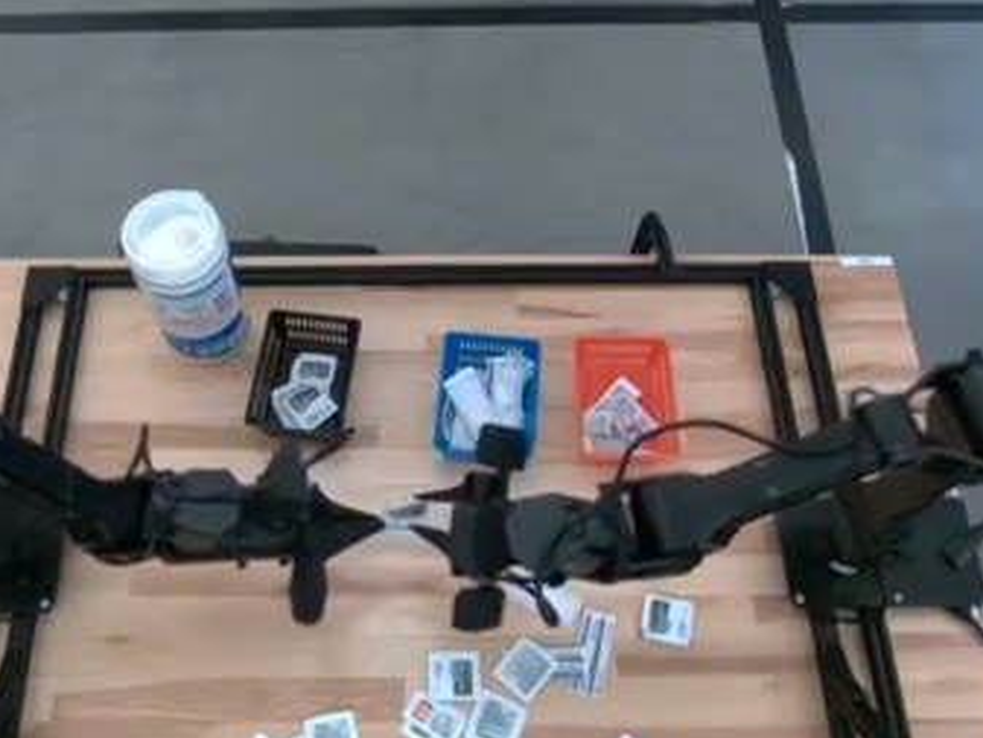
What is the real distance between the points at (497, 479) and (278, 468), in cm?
20.2
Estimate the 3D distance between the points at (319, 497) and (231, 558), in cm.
9.7
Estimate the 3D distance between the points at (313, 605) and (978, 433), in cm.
53.8
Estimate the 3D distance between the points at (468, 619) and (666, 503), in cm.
20.7
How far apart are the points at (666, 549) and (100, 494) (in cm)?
49.0
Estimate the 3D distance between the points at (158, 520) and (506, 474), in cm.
31.1
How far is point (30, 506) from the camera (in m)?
0.785
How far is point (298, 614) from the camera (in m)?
0.815
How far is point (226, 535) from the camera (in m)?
0.843
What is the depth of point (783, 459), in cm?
71.7
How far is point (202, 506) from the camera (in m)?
0.774
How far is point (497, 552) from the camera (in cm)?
80.0
